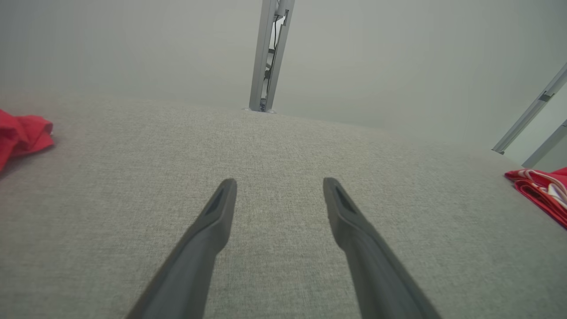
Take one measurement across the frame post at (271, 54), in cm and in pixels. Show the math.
True size ≈ 7.3 cm
Opposite edges: (255, 53), (283, 56)
Size in the image = sqrt((283 - 255)^2 + (56 - 53)^2) = 28 px
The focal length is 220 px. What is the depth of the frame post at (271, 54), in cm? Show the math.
Distance from the camera = focal length * true size / size in the image = 220 * 7.3 / 28 = 57.4 cm
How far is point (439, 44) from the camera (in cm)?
61.9
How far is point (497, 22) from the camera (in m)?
0.60
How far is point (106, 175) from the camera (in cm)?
17.5
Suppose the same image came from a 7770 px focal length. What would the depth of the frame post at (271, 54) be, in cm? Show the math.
Distance from the camera = focal length * true size / size in the image = 7770 * 7.3 / 28 = 2025.8 cm
